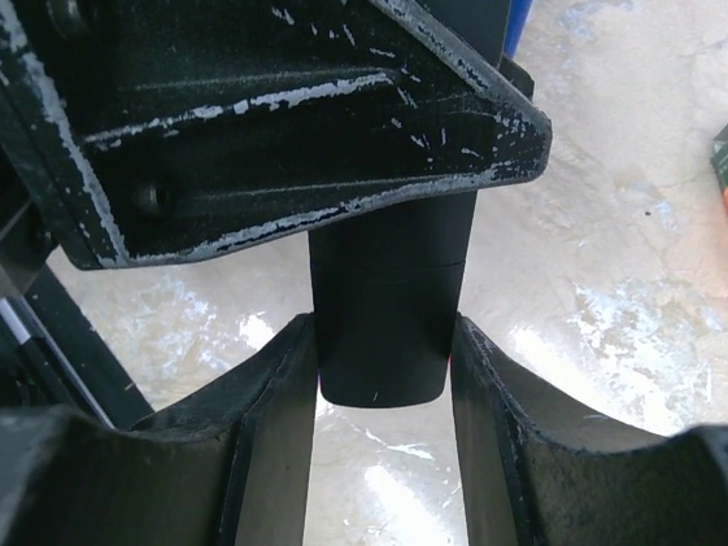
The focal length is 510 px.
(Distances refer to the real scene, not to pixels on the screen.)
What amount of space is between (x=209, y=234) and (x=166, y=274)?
0.326m

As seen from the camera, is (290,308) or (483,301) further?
(290,308)

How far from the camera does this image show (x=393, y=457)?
32.8cm

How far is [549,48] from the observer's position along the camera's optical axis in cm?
36.3

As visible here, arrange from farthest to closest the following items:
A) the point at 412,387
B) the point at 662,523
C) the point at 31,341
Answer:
the point at 31,341
the point at 412,387
the point at 662,523

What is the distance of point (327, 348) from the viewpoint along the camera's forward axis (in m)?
0.143

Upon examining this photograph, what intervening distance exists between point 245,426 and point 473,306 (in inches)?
10.95

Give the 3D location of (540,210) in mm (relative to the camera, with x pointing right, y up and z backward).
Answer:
(120, 42, -340)

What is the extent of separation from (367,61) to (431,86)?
0.038ft

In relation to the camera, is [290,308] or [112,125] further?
[290,308]

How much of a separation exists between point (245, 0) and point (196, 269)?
1.088 ft

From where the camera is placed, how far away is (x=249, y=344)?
365 mm

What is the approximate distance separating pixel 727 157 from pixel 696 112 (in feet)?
0.169

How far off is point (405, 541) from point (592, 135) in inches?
11.62

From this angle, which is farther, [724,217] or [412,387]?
[724,217]

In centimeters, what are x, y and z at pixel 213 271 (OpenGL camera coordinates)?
(-11.1, 0.1, -38.2)

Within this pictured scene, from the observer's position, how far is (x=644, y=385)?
30.5 cm

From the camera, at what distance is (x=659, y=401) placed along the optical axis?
11.86 inches

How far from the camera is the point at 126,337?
386 millimetres

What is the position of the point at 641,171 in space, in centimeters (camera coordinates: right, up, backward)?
(18.7, 6.8, -33.1)

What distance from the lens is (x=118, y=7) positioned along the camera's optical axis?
7.2cm

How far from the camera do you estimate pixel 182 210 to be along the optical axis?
89 mm

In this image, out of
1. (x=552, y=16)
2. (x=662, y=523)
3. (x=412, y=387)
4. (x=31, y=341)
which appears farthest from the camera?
(x=31, y=341)
